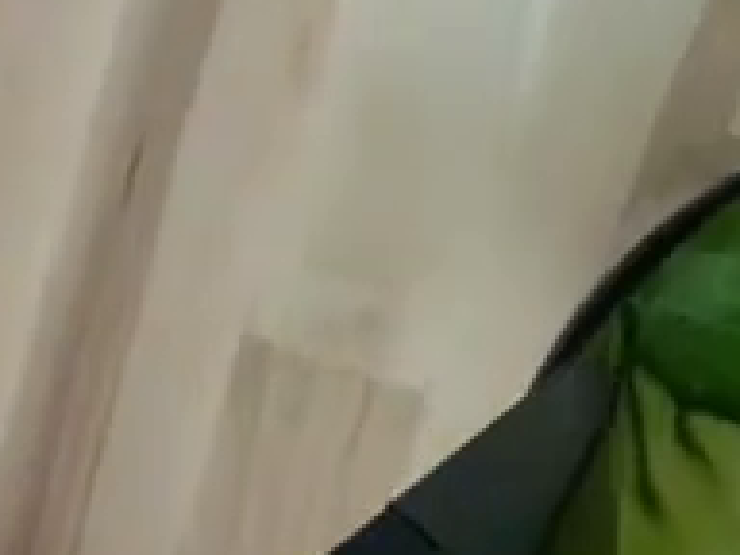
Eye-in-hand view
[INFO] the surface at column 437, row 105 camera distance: 27.1 cm
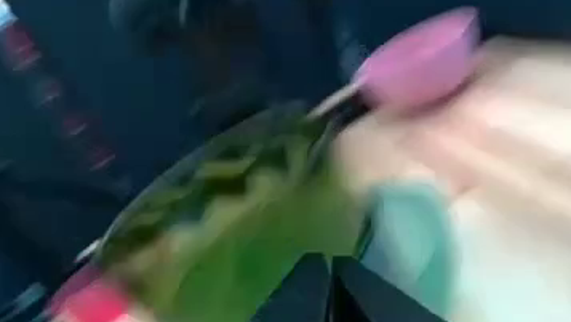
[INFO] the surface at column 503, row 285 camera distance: 33.0 cm
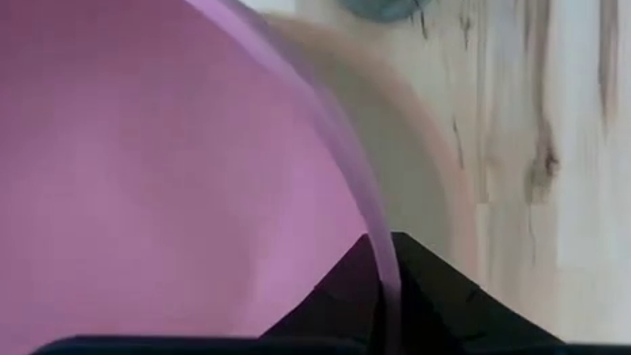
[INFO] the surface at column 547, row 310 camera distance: 23.0 cm
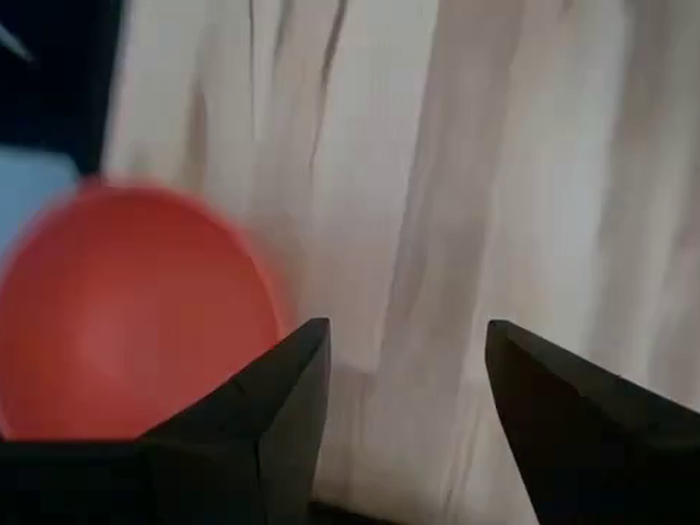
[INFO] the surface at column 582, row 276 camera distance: 22.6 cm
